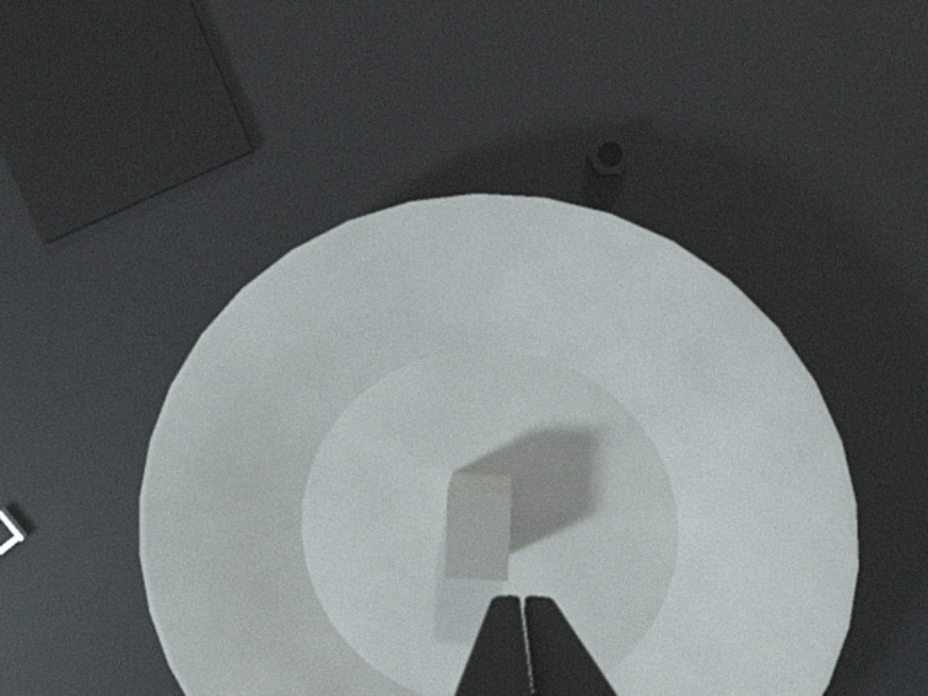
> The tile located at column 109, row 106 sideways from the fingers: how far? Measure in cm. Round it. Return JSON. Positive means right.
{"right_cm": -14}
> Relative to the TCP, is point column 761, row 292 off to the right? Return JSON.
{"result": true}
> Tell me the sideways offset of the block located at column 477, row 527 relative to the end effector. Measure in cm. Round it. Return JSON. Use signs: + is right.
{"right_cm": -1}
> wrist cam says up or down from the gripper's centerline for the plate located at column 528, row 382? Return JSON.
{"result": "up"}
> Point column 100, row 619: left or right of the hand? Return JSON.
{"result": "left"}
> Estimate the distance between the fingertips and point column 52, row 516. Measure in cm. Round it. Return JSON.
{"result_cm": 22}
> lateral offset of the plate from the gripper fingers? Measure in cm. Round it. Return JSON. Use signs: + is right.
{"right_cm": 1}
